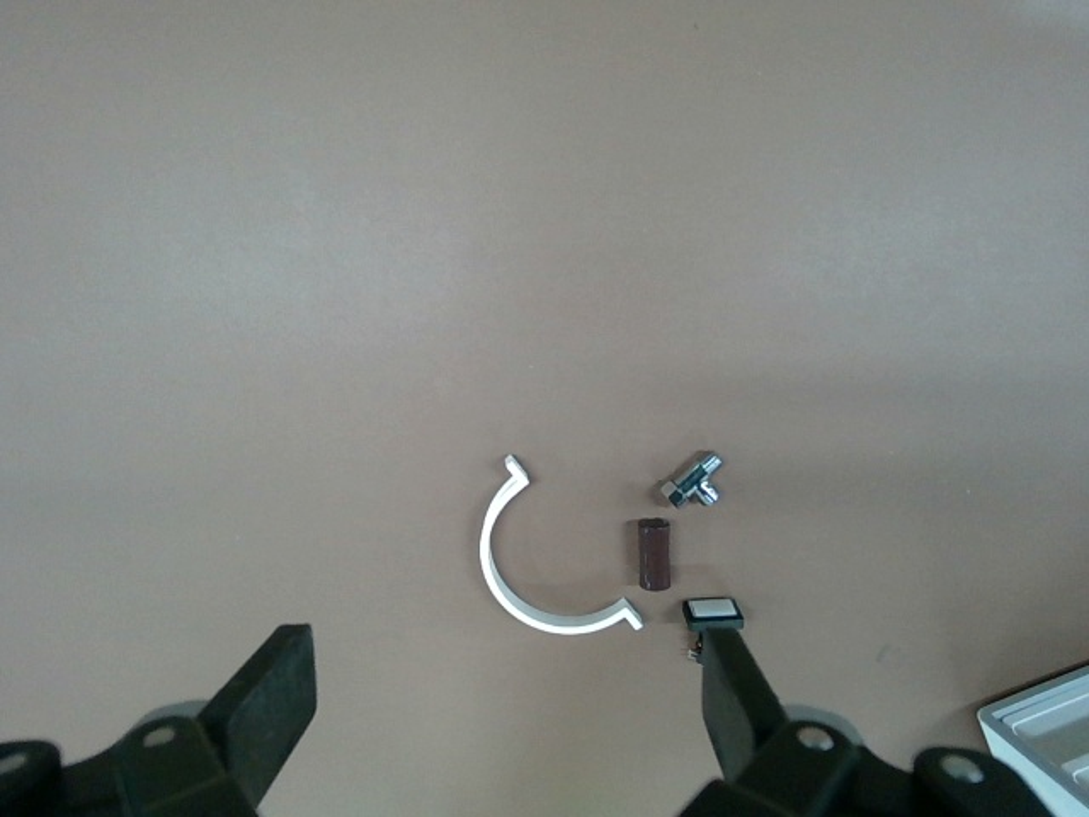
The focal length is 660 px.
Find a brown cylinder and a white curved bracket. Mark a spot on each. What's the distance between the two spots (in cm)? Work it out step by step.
Brown cylinder: pixel (652, 528), depth ≈ 59.1 cm
White curved bracket: pixel (565, 625), depth ≈ 61.0 cm
Difference in the image plane ≈ 12.1 cm
Depth difference = 61.0 - 59.1 = 1.9 cm
Distance = √(difference in the image plane² + depth difference²) = √(12.1² + 1.9²) = 12.2 cm
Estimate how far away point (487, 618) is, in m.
0.627
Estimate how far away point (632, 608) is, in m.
0.613
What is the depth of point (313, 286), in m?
0.581
